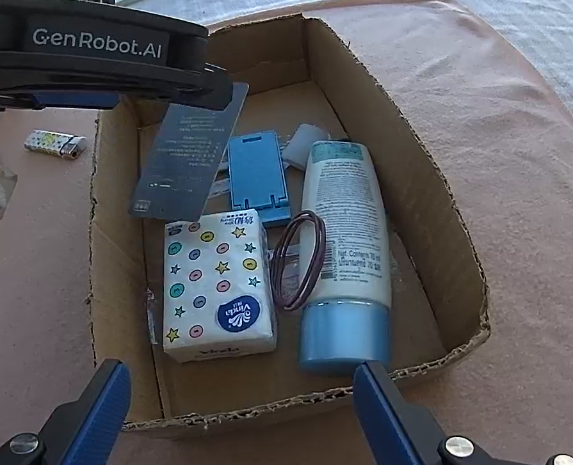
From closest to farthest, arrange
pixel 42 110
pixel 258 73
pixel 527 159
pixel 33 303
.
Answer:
1. pixel 33 303
2. pixel 527 159
3. pixel 258 73
4. pixel 42 110

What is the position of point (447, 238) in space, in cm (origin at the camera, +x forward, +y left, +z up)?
(17.9, -7.7, -0.2)

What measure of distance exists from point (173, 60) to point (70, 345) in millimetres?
202

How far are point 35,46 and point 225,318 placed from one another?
0.143 meters

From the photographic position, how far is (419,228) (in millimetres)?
207

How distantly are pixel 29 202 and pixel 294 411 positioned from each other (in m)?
0.292

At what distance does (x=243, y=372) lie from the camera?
0.196 meters

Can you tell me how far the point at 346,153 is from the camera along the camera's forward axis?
9.31 inches

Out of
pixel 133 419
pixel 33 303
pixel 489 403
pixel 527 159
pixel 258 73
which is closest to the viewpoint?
pixel 133 419

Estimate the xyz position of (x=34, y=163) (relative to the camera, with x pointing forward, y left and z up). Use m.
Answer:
(0.322, 0.239, 0.072)

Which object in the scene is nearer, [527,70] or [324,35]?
[324,35]

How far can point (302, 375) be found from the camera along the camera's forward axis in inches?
7.61

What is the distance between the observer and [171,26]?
9.0cm

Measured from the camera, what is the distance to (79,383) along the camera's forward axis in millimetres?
204

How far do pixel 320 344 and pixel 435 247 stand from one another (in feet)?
0.252

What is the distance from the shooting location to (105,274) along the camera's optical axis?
0.597ft

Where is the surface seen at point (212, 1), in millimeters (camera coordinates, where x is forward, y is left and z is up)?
(456, 89, 309)

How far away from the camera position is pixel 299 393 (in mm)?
188

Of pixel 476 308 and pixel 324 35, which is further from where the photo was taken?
pixel 324 35

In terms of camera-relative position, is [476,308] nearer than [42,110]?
Yes

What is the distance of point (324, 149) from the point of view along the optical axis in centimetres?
24.0

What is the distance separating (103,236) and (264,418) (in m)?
0.125

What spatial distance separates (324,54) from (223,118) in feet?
0.367
